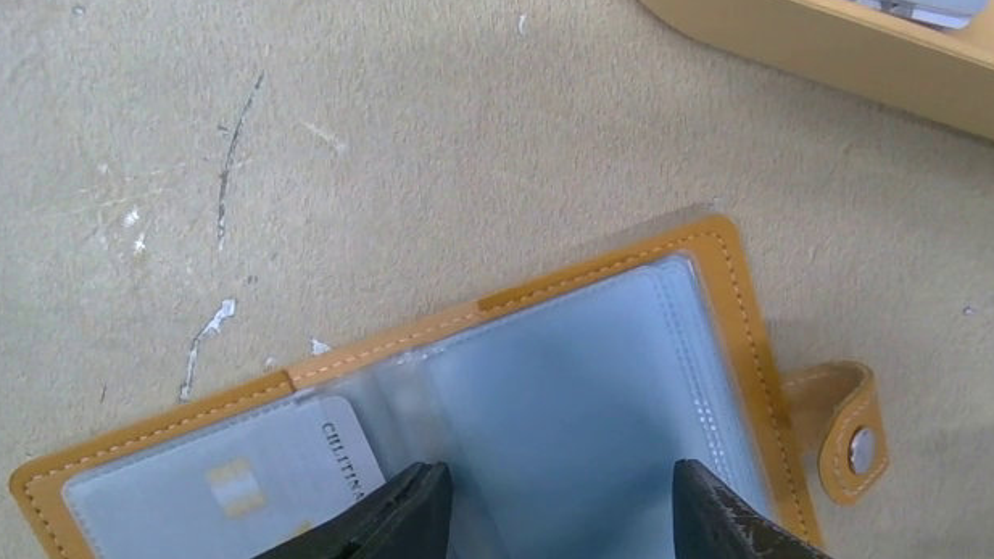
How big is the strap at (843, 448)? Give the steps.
Real span ≈ 3.4 cm
Endpoints: (824, 363), (856, 501)
Span in the image = √((856 − 824)² + (501 − 363)²) = 142 px
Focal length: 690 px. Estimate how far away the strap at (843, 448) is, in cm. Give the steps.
Distance from the camera = focal length × real span / span in the image = 690 × 3.4 / 142 = 16.5 cm
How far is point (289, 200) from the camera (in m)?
0.141
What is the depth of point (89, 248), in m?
0.137
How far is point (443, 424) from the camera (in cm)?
14.6
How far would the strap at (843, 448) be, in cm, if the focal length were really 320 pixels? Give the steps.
Distance from the camera = focal length × real span / span in the image = 320 × 3.4 / 142 = 7.7 cm
